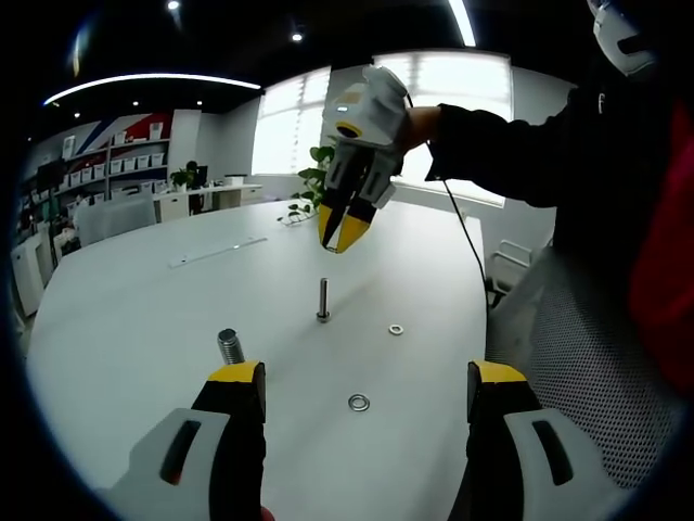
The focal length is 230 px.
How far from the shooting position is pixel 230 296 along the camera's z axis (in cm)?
32.5

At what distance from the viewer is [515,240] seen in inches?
78.55

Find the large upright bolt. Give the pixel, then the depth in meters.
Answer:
[230,346], 0.153 meters

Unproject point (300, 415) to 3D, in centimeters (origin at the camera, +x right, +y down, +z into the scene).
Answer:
(-5.0, 13.0, 16.5)

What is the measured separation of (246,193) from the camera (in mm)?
3270

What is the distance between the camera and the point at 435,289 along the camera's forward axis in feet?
1.413

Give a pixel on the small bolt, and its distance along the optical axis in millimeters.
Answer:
(324,299), 292 millimeters

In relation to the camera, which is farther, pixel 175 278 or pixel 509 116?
pixel 509 116

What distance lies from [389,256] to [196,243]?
1.777 feet

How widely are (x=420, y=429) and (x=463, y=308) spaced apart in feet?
0.831

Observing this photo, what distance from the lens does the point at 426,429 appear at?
6.29 inches

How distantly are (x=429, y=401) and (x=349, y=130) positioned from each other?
27.3 cm

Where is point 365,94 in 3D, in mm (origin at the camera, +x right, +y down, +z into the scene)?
(7, -153, 165)

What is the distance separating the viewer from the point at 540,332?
8.39 inches

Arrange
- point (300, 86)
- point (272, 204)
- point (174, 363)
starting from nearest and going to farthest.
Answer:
point (174, 363), point (272, 204), point (300, 86)

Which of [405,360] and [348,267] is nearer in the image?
[405,360]

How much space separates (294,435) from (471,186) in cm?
259.7

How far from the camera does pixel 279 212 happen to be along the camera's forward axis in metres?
1.054

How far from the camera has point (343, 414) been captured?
0.568ft
